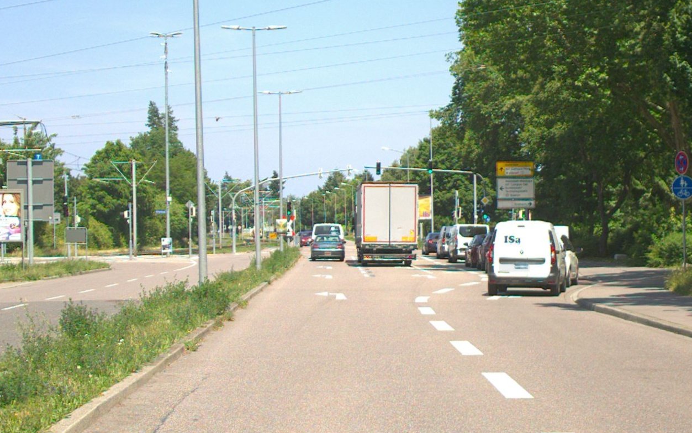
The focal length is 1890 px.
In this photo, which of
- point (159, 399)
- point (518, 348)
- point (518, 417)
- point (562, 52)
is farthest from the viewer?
point (562, 52)

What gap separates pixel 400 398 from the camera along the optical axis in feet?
57.4

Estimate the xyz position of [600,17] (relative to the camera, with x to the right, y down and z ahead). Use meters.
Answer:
(9.59, -7.44, 71.44)

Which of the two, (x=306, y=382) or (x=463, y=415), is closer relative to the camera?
(x=463, y=415)

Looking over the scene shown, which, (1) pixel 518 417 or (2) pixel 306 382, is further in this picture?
(2) pixel 306 382

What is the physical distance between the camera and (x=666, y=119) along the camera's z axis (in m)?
75.7

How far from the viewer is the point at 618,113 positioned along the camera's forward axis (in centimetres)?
7210

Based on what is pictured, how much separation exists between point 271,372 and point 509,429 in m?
6.04

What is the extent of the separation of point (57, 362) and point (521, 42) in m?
54.9

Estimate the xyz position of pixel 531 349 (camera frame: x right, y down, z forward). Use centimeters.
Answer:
(245, 174, 2498)

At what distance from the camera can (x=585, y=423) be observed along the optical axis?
50.0ft

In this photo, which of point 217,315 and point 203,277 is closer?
point 217,315

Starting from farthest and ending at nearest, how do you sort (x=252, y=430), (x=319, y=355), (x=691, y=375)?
1. (x=319, y=355)
2. (x=691, y=375)
3. (x=252, y=430)

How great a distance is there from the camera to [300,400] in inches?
675

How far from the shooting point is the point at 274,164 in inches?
2659

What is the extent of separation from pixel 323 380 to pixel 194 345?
4.54 meters

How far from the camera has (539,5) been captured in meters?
71.1

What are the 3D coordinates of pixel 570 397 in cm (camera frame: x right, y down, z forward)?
(209, 168, 1759)

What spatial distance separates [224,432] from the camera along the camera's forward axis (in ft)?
47.5

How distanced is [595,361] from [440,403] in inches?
230

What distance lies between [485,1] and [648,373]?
5897 centimetres

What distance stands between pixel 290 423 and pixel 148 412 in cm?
145

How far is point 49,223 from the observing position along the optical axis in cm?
7569
